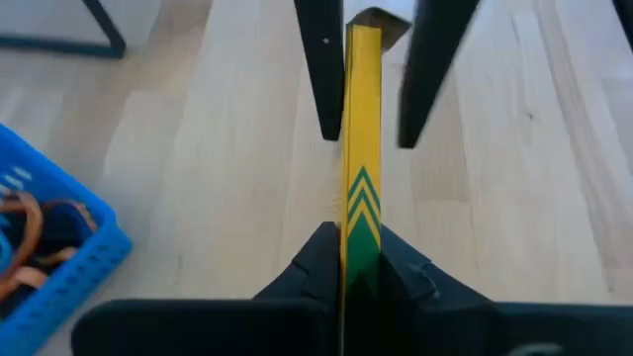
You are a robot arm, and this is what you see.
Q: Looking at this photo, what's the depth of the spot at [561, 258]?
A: 23.1 centimetres
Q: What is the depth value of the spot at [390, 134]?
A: 26.4 centimetres
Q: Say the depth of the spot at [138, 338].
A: 3.5 centimetres
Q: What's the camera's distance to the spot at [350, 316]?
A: 7.3 centimetres
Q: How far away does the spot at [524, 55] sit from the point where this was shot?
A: 30.7 centimetres
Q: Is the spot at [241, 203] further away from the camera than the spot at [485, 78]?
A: No
